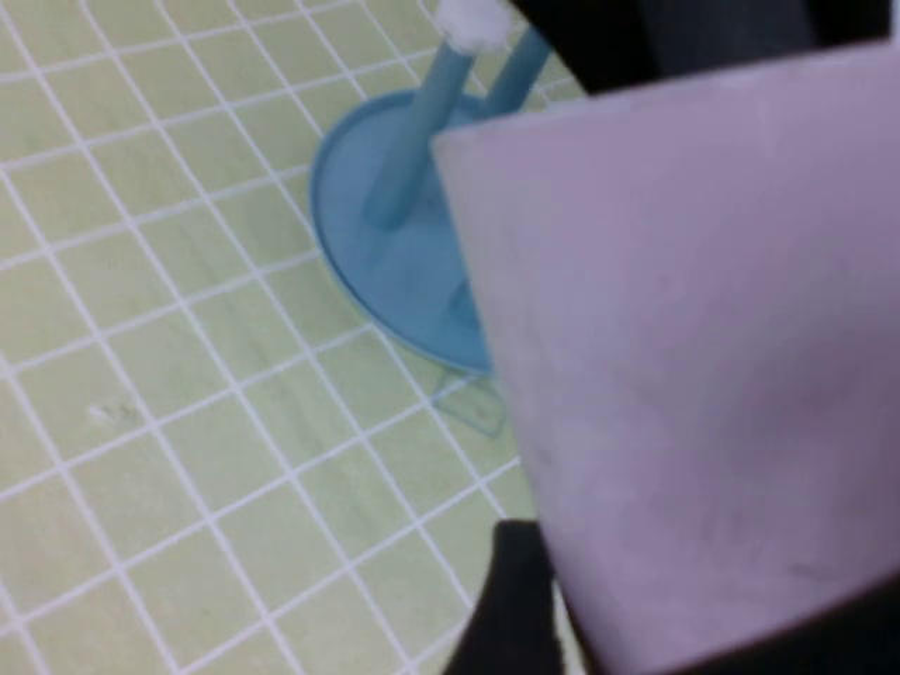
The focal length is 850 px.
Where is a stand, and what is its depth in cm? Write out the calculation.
Pixel: (381, 267)
Edges: (389, 330), (444, 43)
Apparent span = √((444 − 389)² + (330 − 43)²) = 292 px
Physical span ≈ 14.4 cm
Distance = focal length × physical span ÷ apparent span = 850 × 14.4 ÷ 292 = 41.9 cm
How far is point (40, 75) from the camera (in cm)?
44.7
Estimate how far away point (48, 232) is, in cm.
40.8
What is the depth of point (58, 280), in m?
0.398
